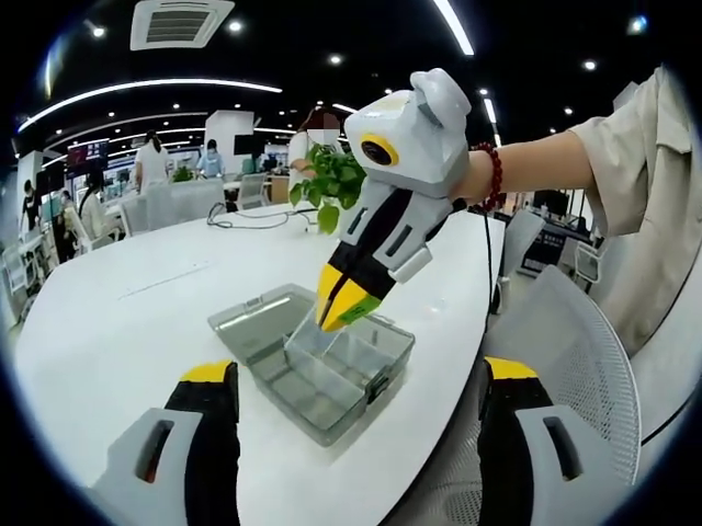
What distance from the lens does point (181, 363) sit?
222 mm

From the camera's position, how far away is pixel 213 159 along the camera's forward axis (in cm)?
314.8

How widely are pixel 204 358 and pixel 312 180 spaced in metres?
0.63

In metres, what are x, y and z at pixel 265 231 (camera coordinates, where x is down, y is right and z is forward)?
(-0.109, -0.326, 0.783)

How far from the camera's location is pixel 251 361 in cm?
21.5

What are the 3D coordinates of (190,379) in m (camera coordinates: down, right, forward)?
(0.048, -0.068, 0.067)

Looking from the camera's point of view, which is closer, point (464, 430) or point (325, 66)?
point (464, 430)

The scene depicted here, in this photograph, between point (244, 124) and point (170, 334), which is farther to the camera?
point (244, 124)

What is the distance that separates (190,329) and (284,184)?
15.192 ft

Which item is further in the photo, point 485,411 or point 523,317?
point 523,317

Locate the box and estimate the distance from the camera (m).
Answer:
(247, 318), 0.299 m

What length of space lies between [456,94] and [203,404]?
19.2 centimetres

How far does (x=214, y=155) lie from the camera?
315.2cm

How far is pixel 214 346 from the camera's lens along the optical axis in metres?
0.27

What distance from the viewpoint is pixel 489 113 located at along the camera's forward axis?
12.431ft

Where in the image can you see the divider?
(307,339)

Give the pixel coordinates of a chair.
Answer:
(570,329)

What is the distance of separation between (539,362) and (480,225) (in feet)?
4.07

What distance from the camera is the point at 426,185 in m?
0.14

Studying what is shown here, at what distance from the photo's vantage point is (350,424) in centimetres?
18.7
